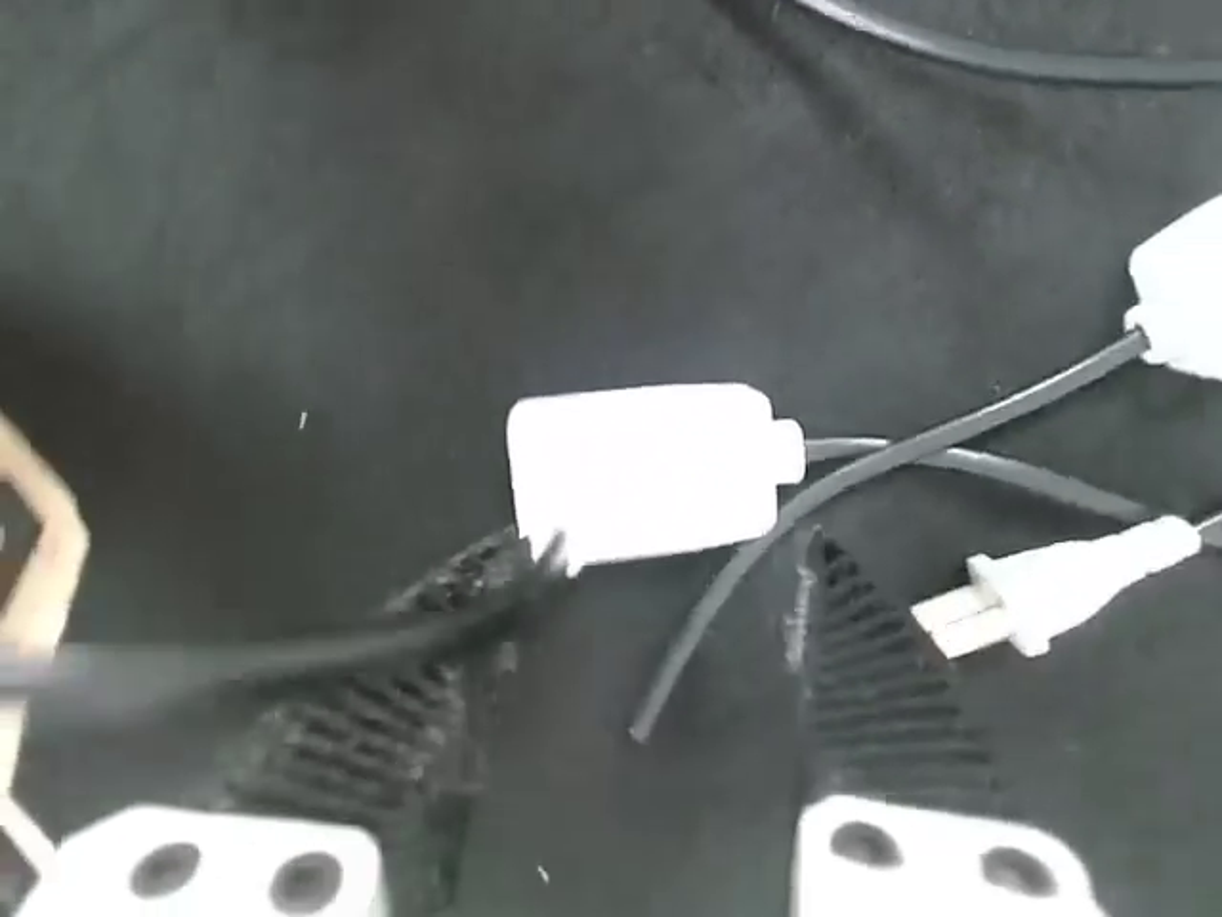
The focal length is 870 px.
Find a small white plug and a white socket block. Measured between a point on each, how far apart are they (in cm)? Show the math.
Small white plug: at (1028, 597), depth ≈ 17.2 cm
White socket block: at (659, 469), depth ≈ 15.4 cm
Gap across the image ≈ 7.8 cm
Depth gap = 17.2 - 15.4 = 1.8 cm
Total distance = √(gap across the image² + depth gap²) = √(7.8² + 1.8²) = 8.0 cm
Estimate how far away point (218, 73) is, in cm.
16.4
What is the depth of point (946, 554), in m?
0.19
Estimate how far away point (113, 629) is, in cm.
17.9
